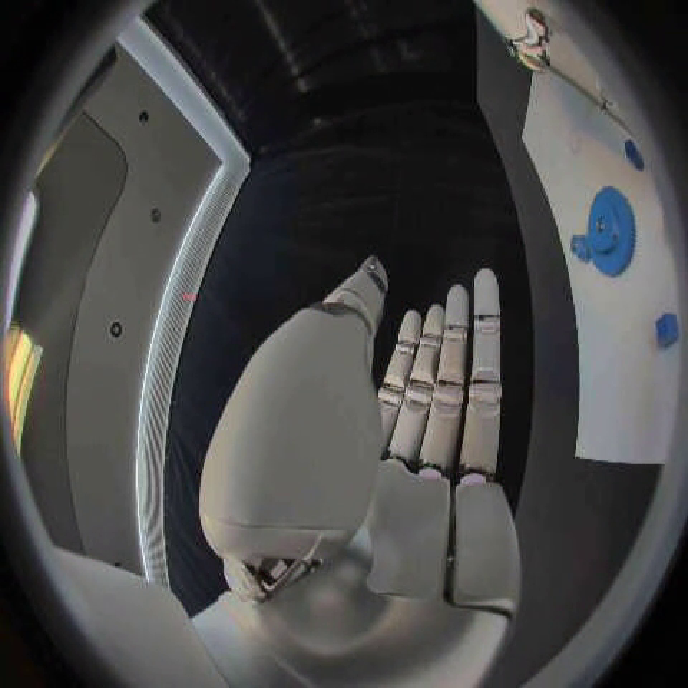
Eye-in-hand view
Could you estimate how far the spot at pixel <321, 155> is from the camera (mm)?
960

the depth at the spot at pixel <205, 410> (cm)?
75.2

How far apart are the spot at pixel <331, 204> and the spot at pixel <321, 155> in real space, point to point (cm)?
43.8

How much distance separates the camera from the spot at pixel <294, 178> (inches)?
38.9

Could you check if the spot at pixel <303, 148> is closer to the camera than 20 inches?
nope

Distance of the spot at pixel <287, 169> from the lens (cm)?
105.4

